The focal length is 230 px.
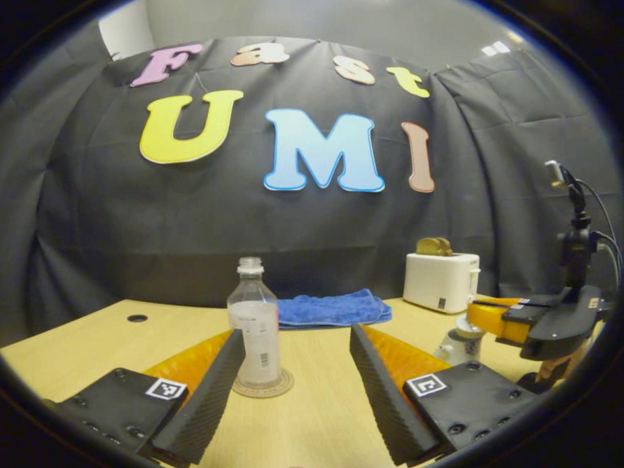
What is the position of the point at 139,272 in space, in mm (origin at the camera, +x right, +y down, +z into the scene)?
(-522, 137, 525)

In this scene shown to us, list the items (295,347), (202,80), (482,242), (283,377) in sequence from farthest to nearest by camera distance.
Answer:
1. (482,242)
2. (202,80)
3. (295,347)
4. (283,377)

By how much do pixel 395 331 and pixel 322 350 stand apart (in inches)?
7.13

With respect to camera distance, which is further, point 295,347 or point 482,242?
point 482,242

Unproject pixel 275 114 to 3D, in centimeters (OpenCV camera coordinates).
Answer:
(-10.8, -43.8, 61.9)

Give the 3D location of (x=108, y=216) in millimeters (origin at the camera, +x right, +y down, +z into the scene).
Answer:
(-643, -64, 488)

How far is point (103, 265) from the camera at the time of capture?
484mm

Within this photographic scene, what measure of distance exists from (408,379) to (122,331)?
57.4 cm

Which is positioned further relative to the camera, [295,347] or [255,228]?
[255,228]

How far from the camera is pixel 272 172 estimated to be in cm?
60.7

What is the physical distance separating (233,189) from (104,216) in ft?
1.523

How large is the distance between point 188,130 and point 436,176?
91.6cm

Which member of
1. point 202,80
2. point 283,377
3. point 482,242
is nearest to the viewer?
point 283,377

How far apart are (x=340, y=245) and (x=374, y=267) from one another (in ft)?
0.477

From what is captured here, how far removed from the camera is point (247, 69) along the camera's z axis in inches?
24.22

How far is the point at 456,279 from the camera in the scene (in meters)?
0.474

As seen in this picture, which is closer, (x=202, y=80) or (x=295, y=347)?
(x=295, y=347)

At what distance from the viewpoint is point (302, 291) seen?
0.632 metres

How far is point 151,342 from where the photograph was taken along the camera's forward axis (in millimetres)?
320

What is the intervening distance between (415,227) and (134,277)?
945 mm

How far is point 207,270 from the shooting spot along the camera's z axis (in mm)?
571

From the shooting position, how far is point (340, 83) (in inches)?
27.17

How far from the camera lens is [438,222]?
74.8 centimetres
